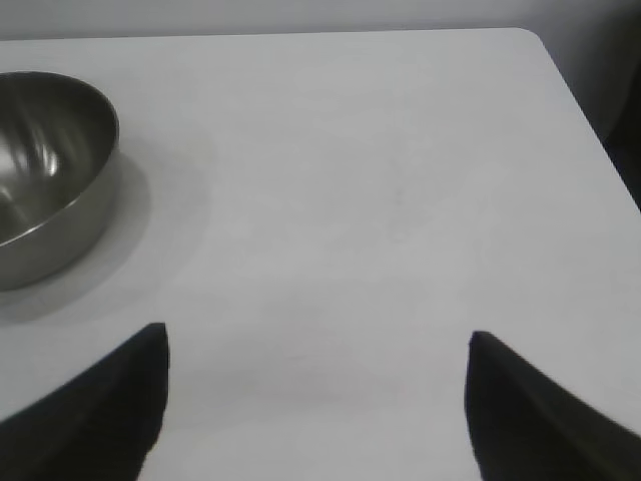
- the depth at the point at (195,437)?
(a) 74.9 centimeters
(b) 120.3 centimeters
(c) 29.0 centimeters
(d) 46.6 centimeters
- c
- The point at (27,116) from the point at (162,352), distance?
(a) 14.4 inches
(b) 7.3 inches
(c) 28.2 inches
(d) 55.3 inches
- a
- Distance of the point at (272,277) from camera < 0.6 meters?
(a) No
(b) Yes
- b
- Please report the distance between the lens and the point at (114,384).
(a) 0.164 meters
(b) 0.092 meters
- b
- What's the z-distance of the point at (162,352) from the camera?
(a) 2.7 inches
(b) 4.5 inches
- b
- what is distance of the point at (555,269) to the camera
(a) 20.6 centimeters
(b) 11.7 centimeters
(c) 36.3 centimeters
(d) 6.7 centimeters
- c
